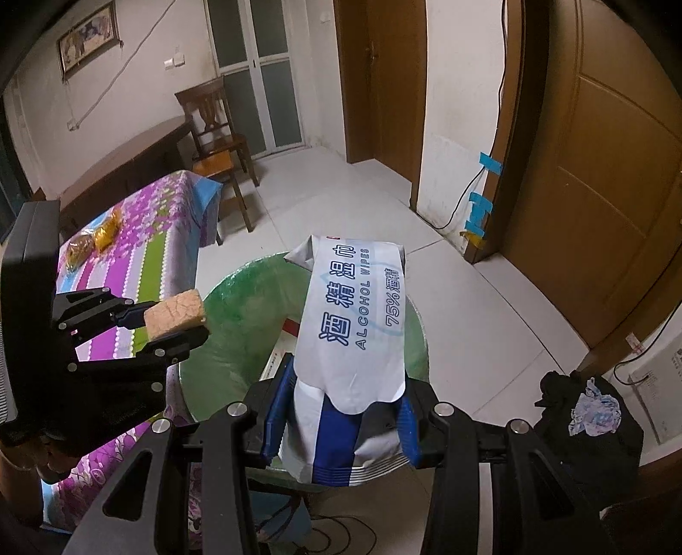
I'd like the distance from the camera to the point at [372, 358].
[1] 3.9 in
[2] 7.6 in
[3] 1.0 in
[4] 2.0 in
=> [1] 3.9 in
Quick one: the point at [437, 366] nearer the lens than the point at [355, 262]?
[1] No
[2] Yes
=> [1] No
If I drew a straight line from the point at [437, 366] to the point at [372, 358], how long would it be?
[1] 63.6 in
[2] 14.0 in
[3] 38.4 in
[4] 23.2 in
=> [3] 38.4 in
Please tell me the depth of the point at [141, 348] as seen from the camera.
[1] 4.0 in
[2] 6.0 in
[3] 8.9 in
[4] 2.7 in
=> [3] 8.9 in
How far is the point at [521, 288] from me, looking through this camera?
[1] 215.1 in
[2] 98.4 in
[3] 45.0 in
[4] 470.0 in
=> [3] 45.0 in
